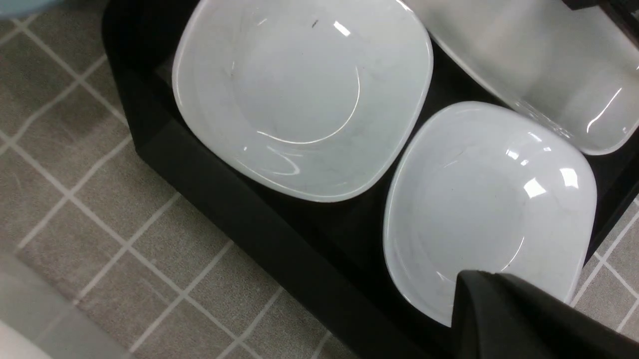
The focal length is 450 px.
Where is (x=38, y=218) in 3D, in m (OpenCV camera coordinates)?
(-0.142, 0.017, 0.228)

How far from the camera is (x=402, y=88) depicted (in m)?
0.254

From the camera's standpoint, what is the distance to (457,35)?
10.84 inches

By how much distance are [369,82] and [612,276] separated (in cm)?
21.6

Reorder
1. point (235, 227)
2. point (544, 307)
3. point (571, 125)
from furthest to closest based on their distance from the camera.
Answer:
point (571, 125) > point (235, 227) > point (544, 307)

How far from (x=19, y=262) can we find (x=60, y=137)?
0.216 feet

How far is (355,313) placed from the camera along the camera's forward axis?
0.777 feet

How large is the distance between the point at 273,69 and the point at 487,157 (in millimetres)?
139

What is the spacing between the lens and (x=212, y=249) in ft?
0.805

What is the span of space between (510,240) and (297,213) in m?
0.134

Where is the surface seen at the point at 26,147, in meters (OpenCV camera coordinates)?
(-0.148, -0.019, 0.228)

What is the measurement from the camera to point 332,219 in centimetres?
26.0

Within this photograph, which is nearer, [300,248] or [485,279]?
[485,279]

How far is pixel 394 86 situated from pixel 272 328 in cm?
15.3

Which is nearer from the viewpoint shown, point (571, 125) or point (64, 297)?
point (64, 297)

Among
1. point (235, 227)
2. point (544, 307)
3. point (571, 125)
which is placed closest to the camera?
point (544, 307)

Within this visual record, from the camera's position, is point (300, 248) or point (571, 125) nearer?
point (300, 248)

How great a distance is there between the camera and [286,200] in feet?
0.821

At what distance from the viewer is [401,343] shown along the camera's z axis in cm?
24.5

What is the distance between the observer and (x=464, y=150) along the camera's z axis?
0.271 m

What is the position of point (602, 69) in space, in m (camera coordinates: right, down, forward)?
(0.186, -0.077, 0.300)

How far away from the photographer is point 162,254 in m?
0.240

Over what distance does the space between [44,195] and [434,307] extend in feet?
0.702
